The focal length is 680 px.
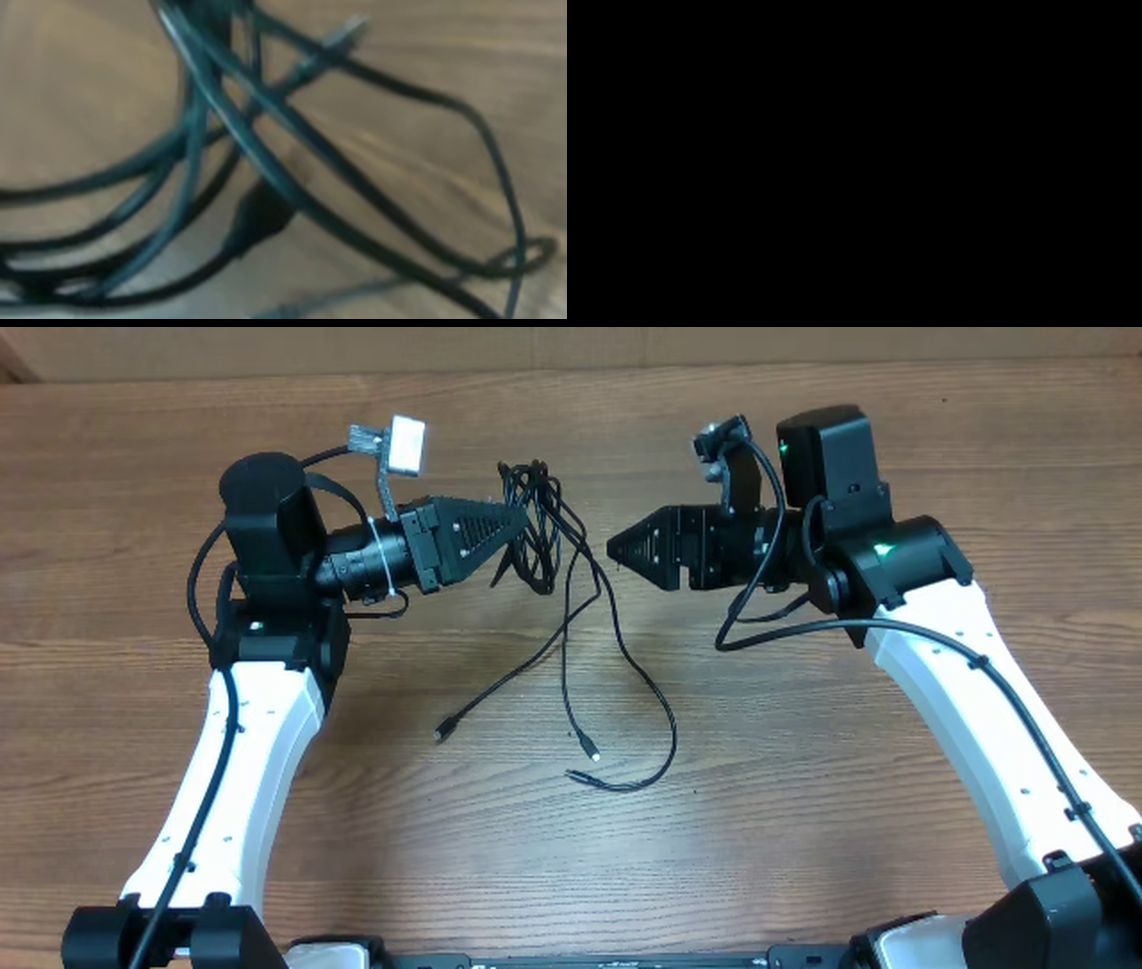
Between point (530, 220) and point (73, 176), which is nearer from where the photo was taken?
point (530, 220)

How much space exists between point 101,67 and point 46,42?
13.3cm

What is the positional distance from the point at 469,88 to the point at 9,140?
0.573 m

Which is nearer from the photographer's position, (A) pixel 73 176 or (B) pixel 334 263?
(B) pixel 334 263

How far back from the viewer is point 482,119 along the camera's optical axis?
0.358m

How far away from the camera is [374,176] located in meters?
0.402

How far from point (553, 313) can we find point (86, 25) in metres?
0.543

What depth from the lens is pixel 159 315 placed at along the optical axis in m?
0.517

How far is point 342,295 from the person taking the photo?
0.401 m

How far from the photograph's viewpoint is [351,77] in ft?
1.408

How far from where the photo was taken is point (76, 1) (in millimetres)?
720

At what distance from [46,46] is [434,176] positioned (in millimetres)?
525

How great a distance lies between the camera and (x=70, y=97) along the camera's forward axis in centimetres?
68.8

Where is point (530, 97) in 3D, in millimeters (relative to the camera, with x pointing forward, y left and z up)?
(342, -127, 32)

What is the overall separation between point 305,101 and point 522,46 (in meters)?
0.152

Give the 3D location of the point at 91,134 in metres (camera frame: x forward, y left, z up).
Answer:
(0.642, 0.181, 0.024)

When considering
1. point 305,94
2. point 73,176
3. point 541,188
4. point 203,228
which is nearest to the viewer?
point 541,188

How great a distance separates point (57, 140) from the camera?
0.687m

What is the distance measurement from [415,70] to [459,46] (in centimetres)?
3.0

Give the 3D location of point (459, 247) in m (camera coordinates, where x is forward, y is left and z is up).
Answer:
(0.355, -0.093, -0.046)

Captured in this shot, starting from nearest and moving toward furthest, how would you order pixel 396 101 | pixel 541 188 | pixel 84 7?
pixel 541 188
pixel 396 101
pixel 84 7

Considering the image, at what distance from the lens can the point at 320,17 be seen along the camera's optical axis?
45.8 cm

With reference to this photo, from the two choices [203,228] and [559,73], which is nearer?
[559,73]
